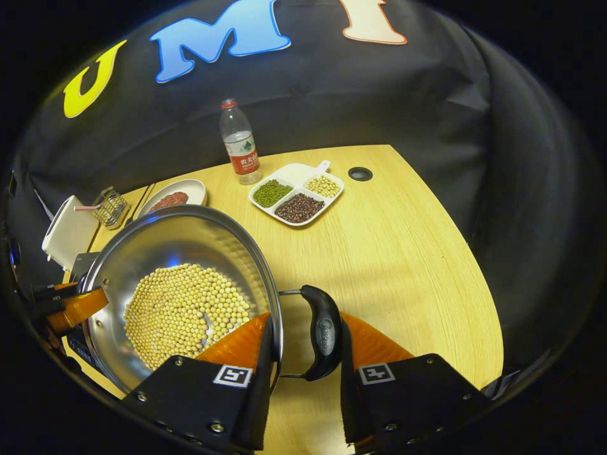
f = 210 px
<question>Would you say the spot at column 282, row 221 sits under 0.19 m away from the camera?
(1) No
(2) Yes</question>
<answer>1</answer>
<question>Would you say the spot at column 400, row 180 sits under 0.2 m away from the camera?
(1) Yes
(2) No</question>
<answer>2</answer>
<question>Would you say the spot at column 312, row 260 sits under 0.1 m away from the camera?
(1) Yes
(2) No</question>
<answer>2</answer>
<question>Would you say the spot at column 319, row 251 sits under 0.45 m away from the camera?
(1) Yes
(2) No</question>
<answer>1</answer>
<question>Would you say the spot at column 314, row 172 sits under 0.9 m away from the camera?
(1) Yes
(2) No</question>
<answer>1</answer>
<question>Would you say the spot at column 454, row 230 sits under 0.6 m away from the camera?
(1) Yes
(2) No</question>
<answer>1</answer>
